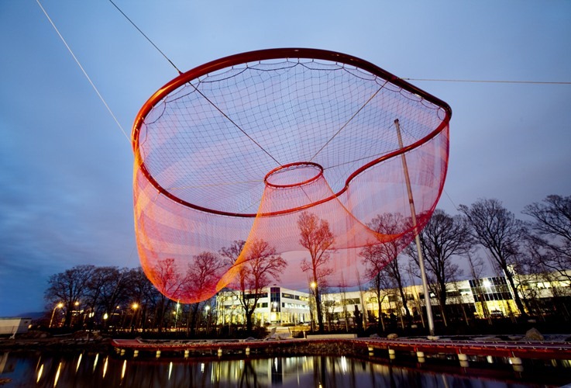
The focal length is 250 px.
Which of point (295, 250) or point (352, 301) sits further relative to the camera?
point (352, 301)

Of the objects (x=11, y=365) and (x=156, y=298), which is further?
(x=156, y=298)

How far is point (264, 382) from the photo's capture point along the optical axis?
7.27m

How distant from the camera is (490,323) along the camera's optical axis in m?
17.2

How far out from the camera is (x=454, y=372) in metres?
7.33

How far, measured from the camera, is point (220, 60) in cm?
383

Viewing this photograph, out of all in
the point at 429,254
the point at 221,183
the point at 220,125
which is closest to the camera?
the point at 220,125

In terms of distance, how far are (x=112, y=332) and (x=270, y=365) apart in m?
26.3

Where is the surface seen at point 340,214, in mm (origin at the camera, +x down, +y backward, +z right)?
(674, -8352, 1807)

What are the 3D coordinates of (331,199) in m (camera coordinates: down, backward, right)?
(0.19, -8.21, 1.48)

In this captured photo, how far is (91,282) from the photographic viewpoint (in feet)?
116

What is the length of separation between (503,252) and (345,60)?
74.2 feet

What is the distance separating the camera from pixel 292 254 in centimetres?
1039

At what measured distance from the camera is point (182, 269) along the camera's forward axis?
9422 millimetres

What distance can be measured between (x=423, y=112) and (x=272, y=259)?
12301mm

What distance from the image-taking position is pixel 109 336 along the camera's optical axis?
82.1ft

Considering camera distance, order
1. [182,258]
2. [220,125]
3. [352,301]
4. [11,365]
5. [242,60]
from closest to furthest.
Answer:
[242,60], [220,125], [182,258], [11,365], [352,301]

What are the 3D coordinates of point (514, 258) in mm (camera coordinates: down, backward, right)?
(5408, -21516, 19403)

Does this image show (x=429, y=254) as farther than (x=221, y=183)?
Yes

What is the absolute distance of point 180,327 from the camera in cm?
3145

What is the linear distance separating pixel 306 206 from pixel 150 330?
33001 mm

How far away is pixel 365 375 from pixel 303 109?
788 centimetres

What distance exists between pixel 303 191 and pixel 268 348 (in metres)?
10.0
